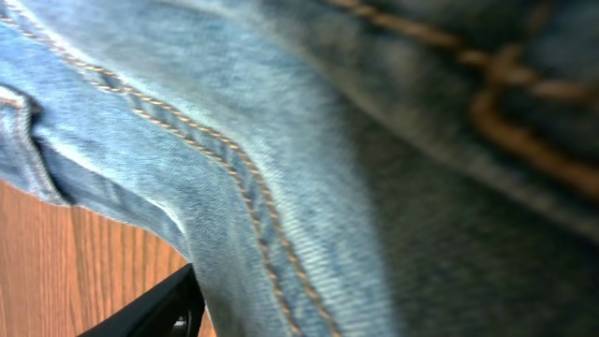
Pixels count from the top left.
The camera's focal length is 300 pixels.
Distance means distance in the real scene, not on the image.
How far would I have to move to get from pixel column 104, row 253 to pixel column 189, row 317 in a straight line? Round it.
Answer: 5 inches
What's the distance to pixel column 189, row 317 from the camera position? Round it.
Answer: 3 inches
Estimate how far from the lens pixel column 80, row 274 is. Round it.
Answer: 8 inches
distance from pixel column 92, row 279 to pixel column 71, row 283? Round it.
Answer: 1 inch
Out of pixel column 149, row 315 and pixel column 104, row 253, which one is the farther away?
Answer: pixel column 104, row 253
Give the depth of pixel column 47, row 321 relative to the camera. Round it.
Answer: 10 inches
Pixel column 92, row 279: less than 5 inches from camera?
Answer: no
